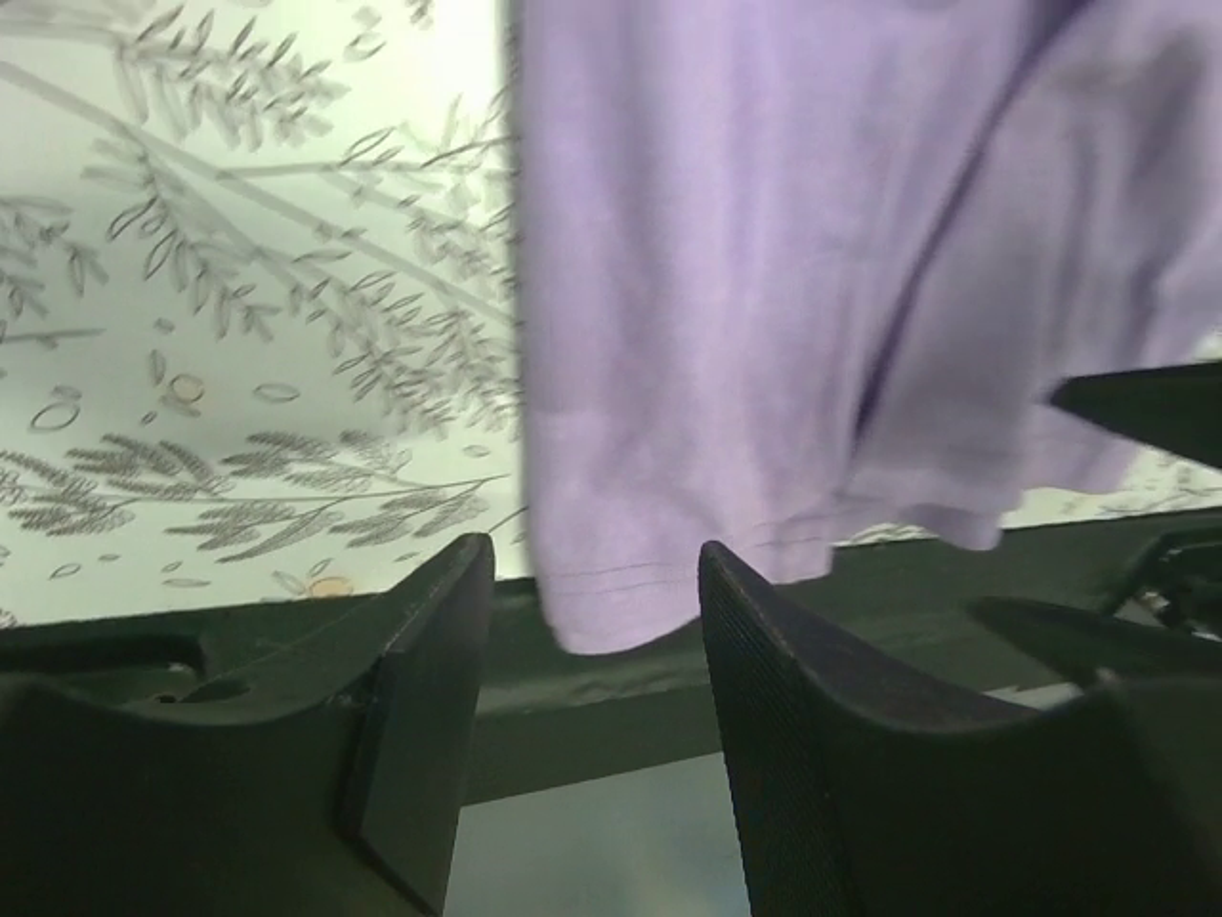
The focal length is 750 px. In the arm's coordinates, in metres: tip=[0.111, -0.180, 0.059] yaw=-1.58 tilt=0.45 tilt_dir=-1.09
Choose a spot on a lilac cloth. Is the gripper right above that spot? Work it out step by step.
Lilac cloth: at (829, 230)
Where the gripper would land: (520, 435)
Gap right in the image ~ 0.077 m
Gap up in the image ~ 0.042 m
Image right, in the arm's axes = (cos(yaw), sin(yaw)) = (cos(-1.58), sin(-1.58)) = (-0.009, -1.000)
Image up, in the arm's axes = (-sin(yaw), cos(yaw)) = (1.000, -0.009)
Move = gap right * image right + gap up * image up = 0.077 * (-0.009, -1.000) + 0.042 * (1.000, -0.009) = (0.041, -0.077) m
Target = tip + move = (0.111, -0.180) + (0.041, -0.077) = (0.152, -0.257) m
Length of the move = sqrt(0.041**2 + (-0.077)**2) = 0.087 m
Lined up (within 0.02 m)? 0.087 >= 0.02, so no
